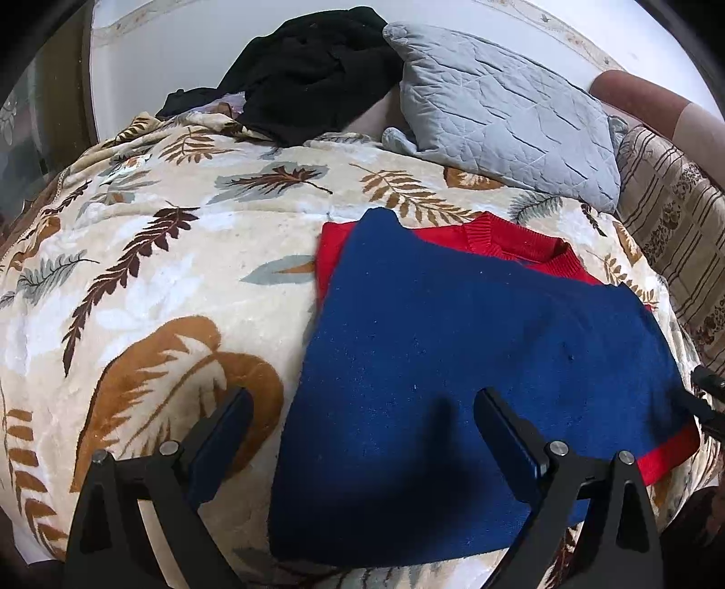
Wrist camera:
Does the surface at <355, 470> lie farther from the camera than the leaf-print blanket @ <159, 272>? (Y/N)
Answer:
N
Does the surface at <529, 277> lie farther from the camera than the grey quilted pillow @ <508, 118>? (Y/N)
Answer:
N
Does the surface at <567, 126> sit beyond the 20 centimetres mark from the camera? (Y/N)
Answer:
Y
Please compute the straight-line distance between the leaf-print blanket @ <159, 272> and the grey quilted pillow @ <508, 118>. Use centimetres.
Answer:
55.3
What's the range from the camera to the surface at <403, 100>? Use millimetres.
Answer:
388
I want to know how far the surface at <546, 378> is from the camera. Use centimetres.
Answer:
14.0
